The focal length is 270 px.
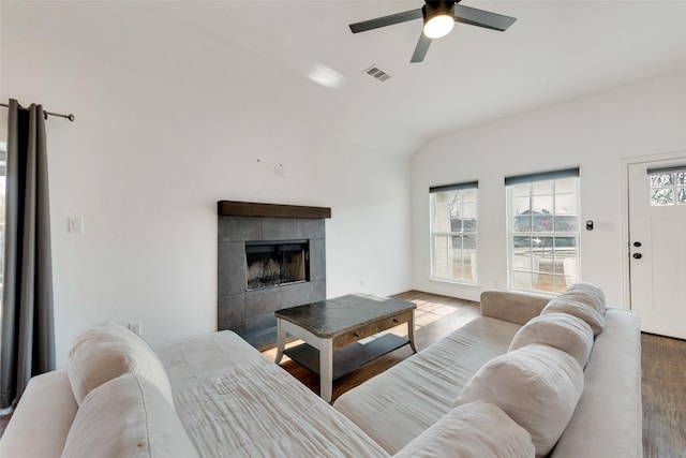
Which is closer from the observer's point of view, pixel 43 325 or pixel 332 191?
pixel 43 325

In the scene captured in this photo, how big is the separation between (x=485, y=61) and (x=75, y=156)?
369 cm

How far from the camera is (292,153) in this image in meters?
3.41

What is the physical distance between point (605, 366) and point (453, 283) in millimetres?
3645

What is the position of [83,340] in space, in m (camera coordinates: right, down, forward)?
(-1.08, 0.46, 1.13)

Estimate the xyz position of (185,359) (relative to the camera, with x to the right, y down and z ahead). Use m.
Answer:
(-0.88, 0.74, 1.53)

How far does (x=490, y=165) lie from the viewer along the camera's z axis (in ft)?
13.5

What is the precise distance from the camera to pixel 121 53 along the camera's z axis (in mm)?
2213

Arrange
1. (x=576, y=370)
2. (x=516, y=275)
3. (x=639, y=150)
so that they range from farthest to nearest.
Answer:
1. (x=516, y=275)
2. (x=639, y=150)
3. (x=576, y=370)

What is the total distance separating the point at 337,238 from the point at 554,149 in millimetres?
3119

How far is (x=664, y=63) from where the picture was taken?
2.75 m

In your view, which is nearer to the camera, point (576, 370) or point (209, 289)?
point (576, 370)

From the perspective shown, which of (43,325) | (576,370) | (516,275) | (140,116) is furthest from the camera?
(516,275)

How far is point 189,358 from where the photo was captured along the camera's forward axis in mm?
1542

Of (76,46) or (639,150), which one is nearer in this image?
(76,46)

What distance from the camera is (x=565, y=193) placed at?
142 inches

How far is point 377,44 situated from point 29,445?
3.02 metres

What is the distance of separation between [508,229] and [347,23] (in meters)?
3.46

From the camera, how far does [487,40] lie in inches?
92.8

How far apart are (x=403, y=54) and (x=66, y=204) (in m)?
3.09

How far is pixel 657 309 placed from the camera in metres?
2.97

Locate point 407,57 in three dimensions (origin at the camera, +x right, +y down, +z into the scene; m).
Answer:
(0.62, -1.63, 2.58)

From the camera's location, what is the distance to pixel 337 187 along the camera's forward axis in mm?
3922
